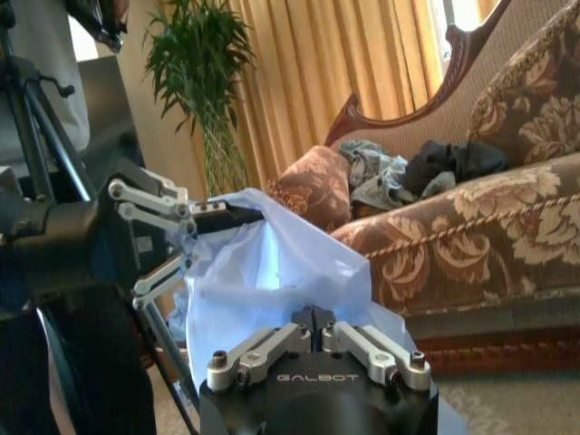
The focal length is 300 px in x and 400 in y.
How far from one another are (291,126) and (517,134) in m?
1.829

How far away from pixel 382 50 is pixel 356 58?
21.3 centimetres

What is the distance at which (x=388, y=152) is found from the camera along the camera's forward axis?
1.702m

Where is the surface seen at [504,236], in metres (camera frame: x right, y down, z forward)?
(0.538, 0.024, 0.747)

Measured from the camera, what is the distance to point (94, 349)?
776 millimetres

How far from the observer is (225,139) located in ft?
6.835

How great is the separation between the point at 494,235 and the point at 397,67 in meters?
1.756

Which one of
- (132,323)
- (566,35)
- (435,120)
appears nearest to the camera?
(132,323)

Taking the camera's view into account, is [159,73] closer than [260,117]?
Yes

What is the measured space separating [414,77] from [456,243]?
1677mm

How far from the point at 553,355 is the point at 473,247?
32.1 cm

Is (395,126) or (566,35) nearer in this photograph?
(566,35)

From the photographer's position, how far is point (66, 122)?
730mm

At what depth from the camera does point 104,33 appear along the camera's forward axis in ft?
2.671

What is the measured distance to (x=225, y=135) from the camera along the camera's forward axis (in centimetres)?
208.7

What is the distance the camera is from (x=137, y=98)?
2497mm

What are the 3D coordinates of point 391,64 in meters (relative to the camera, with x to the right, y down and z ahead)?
(0.751, -0.915, 2.254)

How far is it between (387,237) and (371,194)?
1.628 feet

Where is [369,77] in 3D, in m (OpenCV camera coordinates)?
(0.611, -0.881, 2.361)

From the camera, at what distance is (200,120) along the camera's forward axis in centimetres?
206.7

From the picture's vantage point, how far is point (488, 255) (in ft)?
2.506

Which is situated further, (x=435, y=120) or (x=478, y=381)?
(x=435, y=120)

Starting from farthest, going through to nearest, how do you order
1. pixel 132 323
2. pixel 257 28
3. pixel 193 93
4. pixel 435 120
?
pixel 257 28
pixel 193 93
pixel 435 120
pixel 132 323
